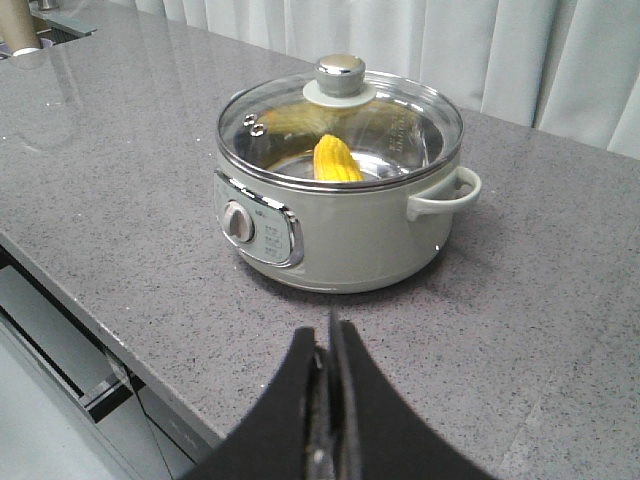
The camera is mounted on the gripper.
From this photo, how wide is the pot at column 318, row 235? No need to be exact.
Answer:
0.24 m
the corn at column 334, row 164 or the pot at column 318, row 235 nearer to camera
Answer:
the pot
